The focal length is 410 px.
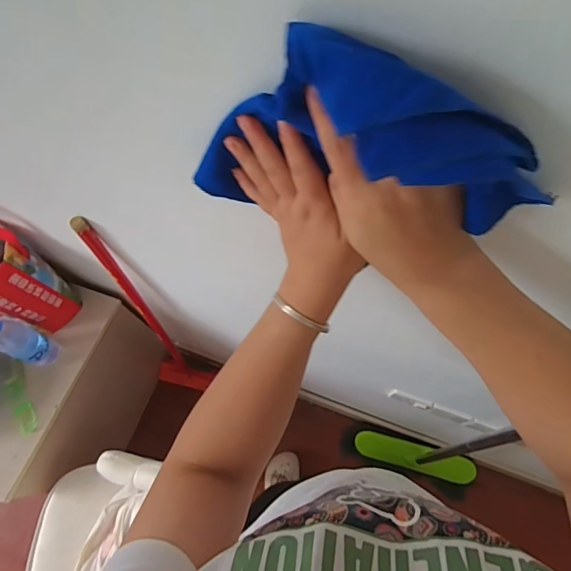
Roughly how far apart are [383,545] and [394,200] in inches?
8.85

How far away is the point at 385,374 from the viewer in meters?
1.092

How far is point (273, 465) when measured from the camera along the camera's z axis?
4.535ft

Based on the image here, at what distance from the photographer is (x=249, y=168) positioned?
1.070ft

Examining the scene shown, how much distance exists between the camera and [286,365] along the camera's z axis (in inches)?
15.28

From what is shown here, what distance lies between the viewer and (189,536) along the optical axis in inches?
14.53

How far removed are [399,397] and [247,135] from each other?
821 mm

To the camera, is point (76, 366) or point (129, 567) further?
point (76, 366)

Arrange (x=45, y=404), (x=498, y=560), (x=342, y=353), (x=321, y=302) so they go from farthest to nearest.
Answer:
(x=342, y=353)
(x=45, y=404)
(x=321, y=302)
(x=498, y=560)

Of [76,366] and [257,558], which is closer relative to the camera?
[257,558]

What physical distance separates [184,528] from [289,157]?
31.1 cm

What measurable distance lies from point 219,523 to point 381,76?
0.371 m

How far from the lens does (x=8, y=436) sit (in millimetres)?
929

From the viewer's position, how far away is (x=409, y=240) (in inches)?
10.44

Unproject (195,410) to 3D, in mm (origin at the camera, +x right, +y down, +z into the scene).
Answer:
(-82, 111, 406)

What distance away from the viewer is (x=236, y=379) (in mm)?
389

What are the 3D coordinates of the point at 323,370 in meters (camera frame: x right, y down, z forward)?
(0.106, 0.211, 1.125)

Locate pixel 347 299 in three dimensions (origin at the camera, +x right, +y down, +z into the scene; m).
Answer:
(0.166, 0.026, 1.085)

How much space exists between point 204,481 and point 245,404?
0.239ft

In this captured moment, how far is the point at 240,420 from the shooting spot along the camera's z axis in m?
0.387

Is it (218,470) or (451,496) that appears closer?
(218,470)

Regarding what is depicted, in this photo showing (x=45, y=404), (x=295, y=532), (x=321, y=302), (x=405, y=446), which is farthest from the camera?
(x=405, y=446)

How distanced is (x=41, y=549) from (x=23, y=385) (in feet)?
1.169
